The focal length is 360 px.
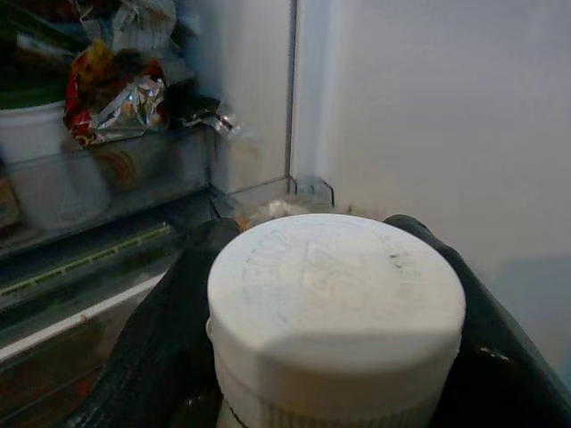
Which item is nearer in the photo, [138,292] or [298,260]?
[298,260]

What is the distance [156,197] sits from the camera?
0.492 m

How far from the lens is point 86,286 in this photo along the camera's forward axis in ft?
1.244

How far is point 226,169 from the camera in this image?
49.8 cm

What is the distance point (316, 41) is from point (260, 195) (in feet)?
0.688

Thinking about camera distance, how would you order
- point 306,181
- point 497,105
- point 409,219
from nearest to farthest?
point 409,219
point 497,105
point 306,181

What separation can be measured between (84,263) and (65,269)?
0.75 inches

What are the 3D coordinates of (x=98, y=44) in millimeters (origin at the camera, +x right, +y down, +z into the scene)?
(-201, -178, 386)

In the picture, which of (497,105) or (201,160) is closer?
(497,105)

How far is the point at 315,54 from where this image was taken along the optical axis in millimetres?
307

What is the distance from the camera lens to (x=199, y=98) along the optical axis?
433mm

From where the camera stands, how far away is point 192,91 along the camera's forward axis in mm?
452

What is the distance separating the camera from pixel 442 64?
211 mm

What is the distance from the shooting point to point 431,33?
0.698 ft

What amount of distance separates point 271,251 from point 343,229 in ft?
0.048

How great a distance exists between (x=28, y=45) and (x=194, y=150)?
0.679ft

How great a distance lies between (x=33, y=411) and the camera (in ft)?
1.205

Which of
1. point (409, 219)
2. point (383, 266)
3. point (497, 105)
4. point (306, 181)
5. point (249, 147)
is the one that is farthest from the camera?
point (249, 147)

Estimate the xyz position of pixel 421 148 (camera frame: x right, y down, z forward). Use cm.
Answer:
(9.1, -4.0, 23.7)

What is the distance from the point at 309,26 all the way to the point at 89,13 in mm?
247

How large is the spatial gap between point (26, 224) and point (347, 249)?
44.6 centimetres

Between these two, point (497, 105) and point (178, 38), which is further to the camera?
point (178, 38)

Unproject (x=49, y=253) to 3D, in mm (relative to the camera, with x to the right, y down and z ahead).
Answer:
(-267, 51, 406)
